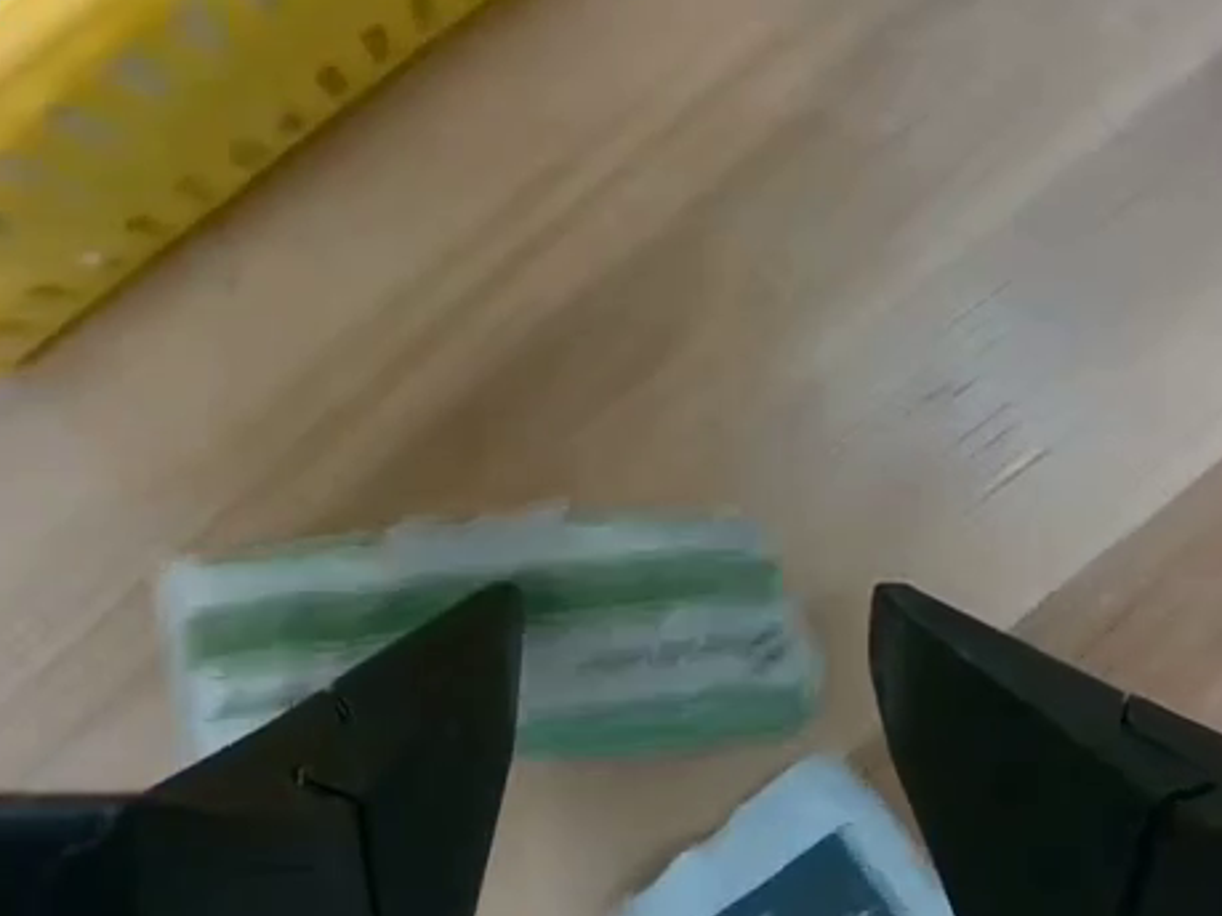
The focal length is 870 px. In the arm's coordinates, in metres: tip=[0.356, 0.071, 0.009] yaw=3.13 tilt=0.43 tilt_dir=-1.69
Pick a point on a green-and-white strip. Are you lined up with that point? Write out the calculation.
Green-and-white strip: pixel (640, 613)
Going straight down, the gripper lands at: (695, 629)
Offset right in the picture: about -0.007 m
Offset up in the picture: about 0.002 m
Picture right, in the arm's axes = (cos(yaw), sin(yaw)) = (cos(3.13), sin(3.13)) = (-1.000, 0.012)
Picture up, in the arm's axes = (-sin(yaw), cos(yaw)) = (-0.012, -1.000)
Move = offset right * picture right + offset up * picture up = -0.007 * (-1.000, 0.012) + 0.002 * (-0.012, -1.000) = (0.007, -0.002) m
Goal = tip + move = (0.356, 0.071) + (0.007, -0.002) = (0.363, 0.069) m
Length of the move = sqrt(0.007^2 + (-0.002)^2) = 0.007 m
Lined up (within 0.02 m)? 0.007 < 0.02, so yes
